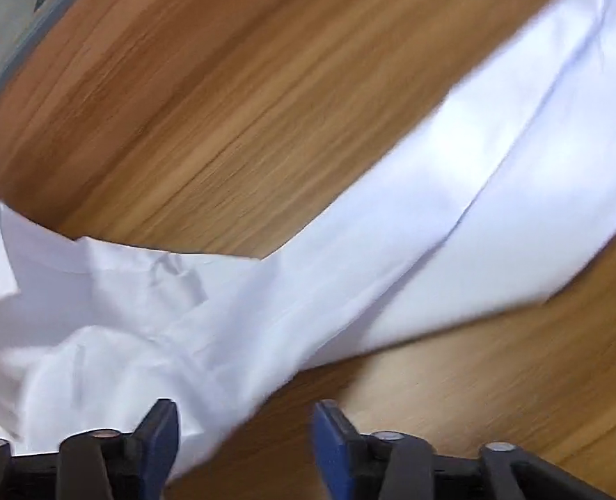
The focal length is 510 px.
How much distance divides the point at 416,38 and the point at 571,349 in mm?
206

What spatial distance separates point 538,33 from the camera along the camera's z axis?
0.786ft

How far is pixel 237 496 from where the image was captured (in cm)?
26.3

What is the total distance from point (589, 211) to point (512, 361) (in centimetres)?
7.8

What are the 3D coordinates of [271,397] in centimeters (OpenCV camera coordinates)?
(-1.9, 8.0, 27.3)

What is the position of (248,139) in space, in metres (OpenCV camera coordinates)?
(-0.040, -0.076, 0.349)

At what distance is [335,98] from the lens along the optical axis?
1.055ft

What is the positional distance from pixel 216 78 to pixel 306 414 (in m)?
0.266

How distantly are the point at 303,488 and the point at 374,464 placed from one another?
0.180 metres

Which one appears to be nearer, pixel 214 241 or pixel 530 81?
pixel 530 81

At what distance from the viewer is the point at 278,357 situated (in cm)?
23.7

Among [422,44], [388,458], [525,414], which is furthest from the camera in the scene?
[422,44]

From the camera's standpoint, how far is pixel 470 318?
0.231 m

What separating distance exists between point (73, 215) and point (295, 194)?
0.241 metres

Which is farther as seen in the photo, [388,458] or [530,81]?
[530,81]

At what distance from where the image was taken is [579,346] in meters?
0.202

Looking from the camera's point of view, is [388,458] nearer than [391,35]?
Yes

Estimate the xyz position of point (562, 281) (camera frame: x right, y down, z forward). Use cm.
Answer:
(11.6, 1.2, 21.2)

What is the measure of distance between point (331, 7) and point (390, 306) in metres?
0.227

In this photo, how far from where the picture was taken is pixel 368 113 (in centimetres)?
30.5

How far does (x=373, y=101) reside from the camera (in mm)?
306

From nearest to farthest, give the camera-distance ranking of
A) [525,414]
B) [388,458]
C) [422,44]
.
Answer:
[388,458] → [525,414] → [422,44]

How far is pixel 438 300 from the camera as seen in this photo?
238 millimetres
